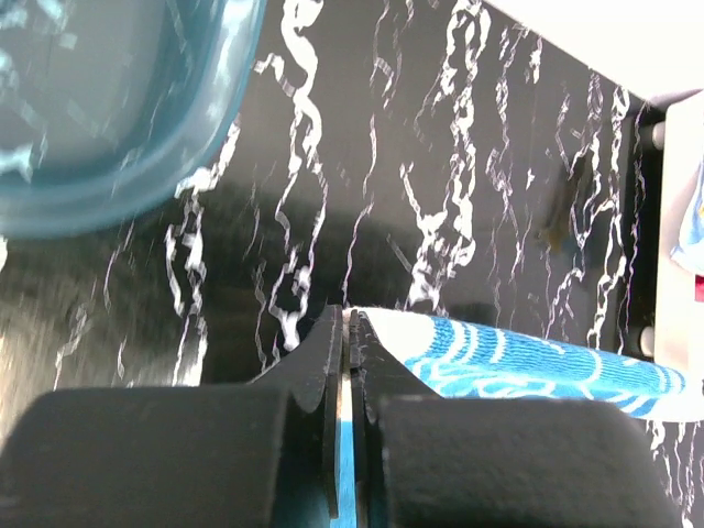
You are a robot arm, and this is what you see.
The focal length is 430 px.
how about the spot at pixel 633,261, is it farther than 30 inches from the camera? No
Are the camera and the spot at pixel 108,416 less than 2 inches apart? Yes
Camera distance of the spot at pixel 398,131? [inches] It's about 11.8 inches away.
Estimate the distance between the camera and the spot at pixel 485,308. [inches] 13.3 inches from the camera.
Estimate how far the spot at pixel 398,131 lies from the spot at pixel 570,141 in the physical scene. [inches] About 7.7 inches.
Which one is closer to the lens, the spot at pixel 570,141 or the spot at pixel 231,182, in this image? The spot at pixel 231,182 is closer.
